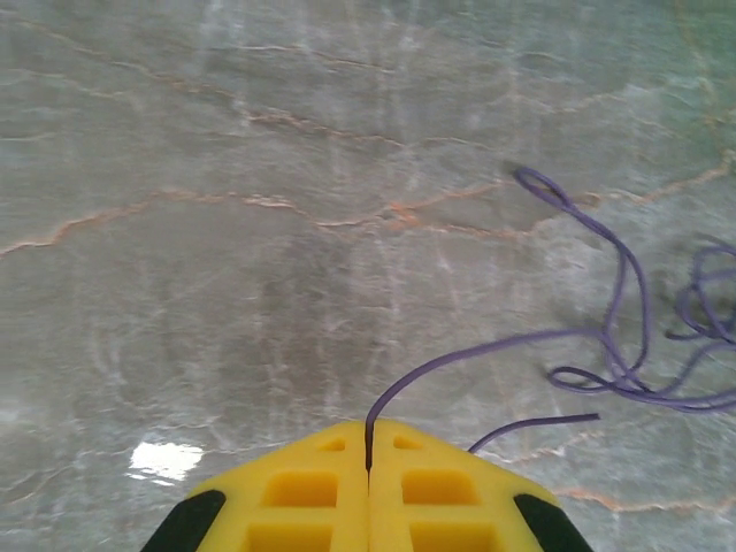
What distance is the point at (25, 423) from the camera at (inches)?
5.2 inches
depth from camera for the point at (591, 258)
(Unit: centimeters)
15.6 centimeters
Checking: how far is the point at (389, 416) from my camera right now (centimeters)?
14.7 centimeters
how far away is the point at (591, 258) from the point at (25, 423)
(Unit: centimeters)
18.7 centimeters
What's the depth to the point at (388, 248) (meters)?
0.147 meters
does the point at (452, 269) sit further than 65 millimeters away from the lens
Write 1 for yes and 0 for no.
1
